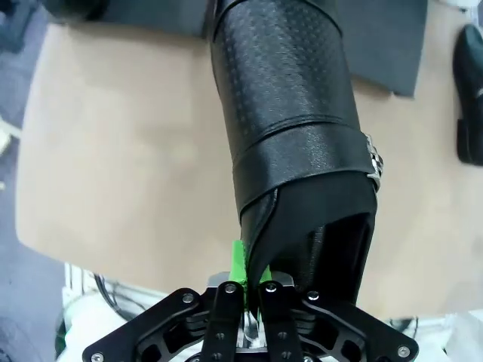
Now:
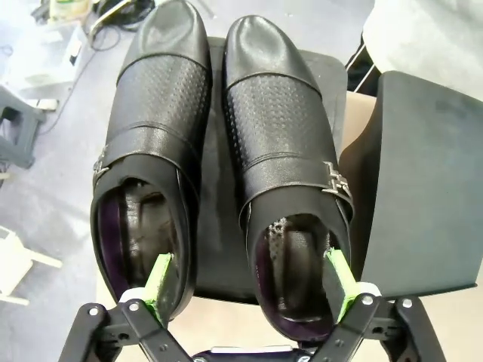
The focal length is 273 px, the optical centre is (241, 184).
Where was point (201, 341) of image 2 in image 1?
[110, 99]
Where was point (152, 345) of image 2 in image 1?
on the gripper
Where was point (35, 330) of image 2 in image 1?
[8, 212]
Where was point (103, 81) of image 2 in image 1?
out of view
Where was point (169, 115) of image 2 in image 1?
out of view
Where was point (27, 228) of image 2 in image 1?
[11, 108]
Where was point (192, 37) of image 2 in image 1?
out of view
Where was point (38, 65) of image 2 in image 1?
out of view
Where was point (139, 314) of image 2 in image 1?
on the gripper
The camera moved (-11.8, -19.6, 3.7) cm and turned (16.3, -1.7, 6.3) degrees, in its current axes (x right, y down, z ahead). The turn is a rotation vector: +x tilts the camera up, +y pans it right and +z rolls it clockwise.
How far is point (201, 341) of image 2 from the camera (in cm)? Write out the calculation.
Match in image 1: (110, 99)
Lens distortion: too large to triangulate
Estimated depth ~ 30.2 cm
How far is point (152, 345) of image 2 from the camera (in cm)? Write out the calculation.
Match in image 1: it moves with the camera, so can't triangulate
Estimated depth ~ 7.4 cm
